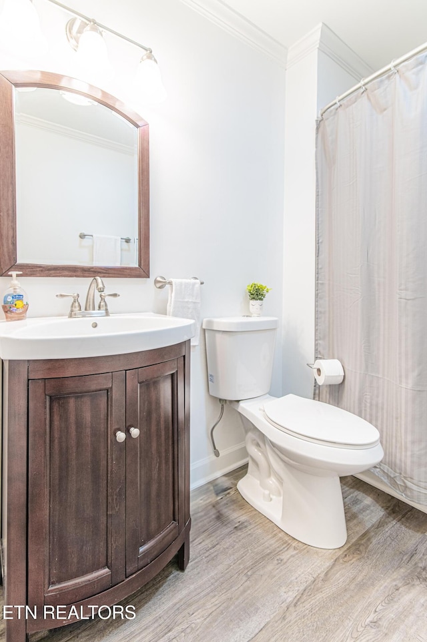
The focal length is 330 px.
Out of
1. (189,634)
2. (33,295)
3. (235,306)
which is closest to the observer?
(189,634)

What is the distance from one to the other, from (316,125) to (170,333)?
160 cm

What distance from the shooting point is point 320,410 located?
149cm

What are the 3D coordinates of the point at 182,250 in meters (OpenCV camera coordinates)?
(-0.15, -0.35, 1.63)

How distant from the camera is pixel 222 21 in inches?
66.7

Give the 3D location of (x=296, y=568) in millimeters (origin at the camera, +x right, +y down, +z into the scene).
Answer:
(314, 936, 1243)

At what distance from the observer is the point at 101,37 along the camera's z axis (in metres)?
1.22

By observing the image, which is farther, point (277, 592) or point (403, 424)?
point (403, 424)

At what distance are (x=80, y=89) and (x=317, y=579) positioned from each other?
2049 mm

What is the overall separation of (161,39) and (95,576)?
6.92 feet

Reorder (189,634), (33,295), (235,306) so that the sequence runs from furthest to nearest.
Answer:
1. (235,306)
2. (33,295)
3. (189,634)

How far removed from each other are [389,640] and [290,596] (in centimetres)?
30

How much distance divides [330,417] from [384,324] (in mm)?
528

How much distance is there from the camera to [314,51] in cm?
187

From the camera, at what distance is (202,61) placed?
1657mm

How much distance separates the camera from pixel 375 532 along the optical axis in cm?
142

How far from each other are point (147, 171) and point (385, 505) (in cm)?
193

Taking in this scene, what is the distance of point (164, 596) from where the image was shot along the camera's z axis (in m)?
1.13

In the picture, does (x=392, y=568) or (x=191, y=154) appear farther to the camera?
(x=191, y=154)

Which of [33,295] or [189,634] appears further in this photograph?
[33,295]

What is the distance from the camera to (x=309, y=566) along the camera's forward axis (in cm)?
125

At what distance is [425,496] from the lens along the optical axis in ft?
4.72

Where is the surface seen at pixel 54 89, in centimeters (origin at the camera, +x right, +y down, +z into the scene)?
(-60, -87, 125)
